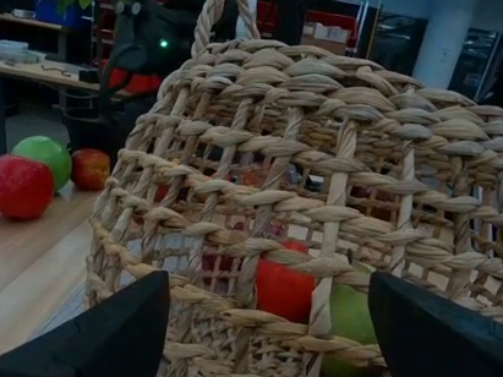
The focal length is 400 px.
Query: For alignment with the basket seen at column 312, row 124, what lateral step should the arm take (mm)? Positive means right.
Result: 21
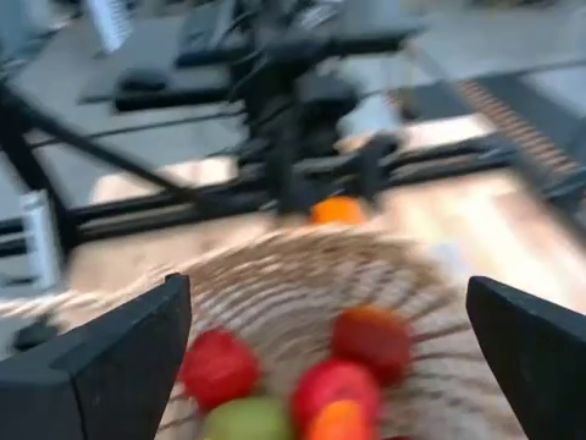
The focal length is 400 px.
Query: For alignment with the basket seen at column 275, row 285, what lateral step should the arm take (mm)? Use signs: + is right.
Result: -34
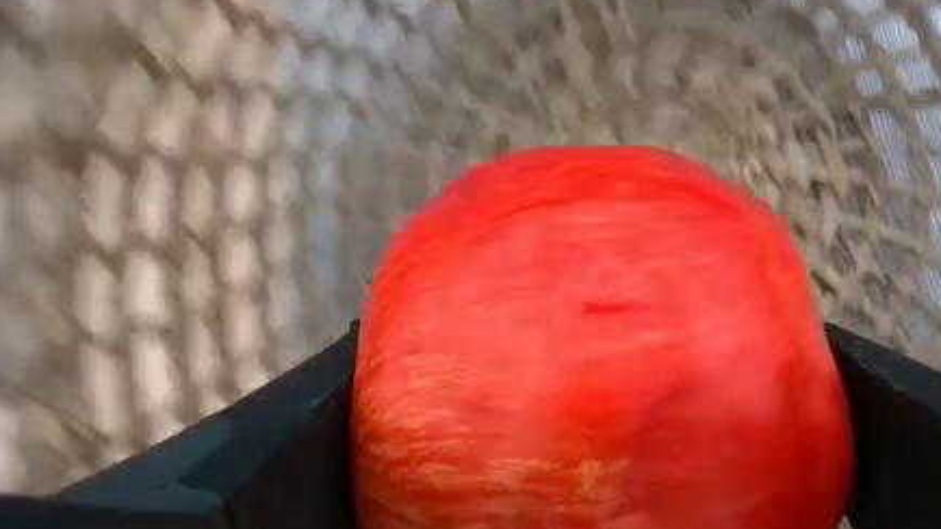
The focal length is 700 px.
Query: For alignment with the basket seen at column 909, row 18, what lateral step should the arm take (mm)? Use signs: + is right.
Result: 134
